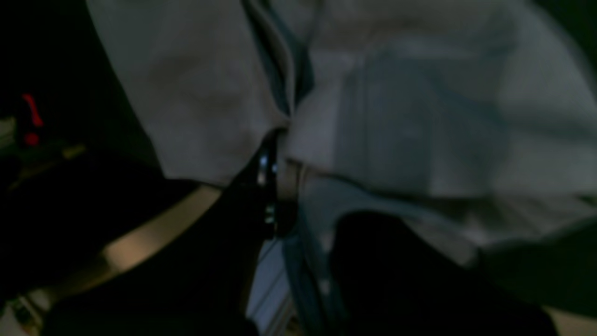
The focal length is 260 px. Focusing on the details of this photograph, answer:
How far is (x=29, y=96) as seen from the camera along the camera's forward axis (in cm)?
39.6

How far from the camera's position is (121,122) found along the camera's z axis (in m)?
0.310

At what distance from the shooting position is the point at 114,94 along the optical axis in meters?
0.291

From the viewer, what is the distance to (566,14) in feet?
0.329
